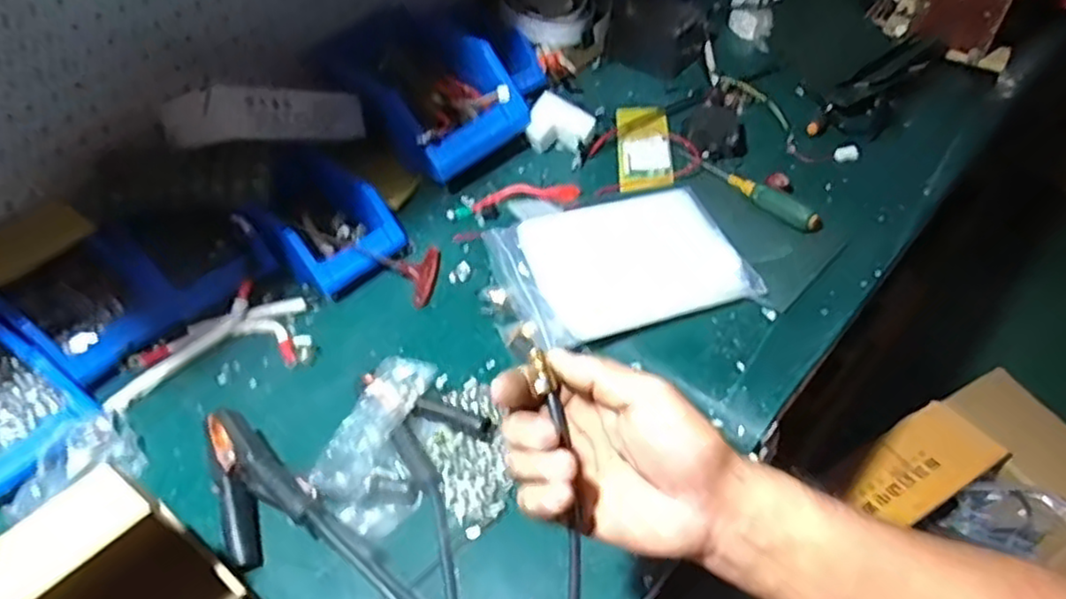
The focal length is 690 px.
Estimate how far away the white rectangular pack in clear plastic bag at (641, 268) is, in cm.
79.8
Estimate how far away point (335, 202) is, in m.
0.743
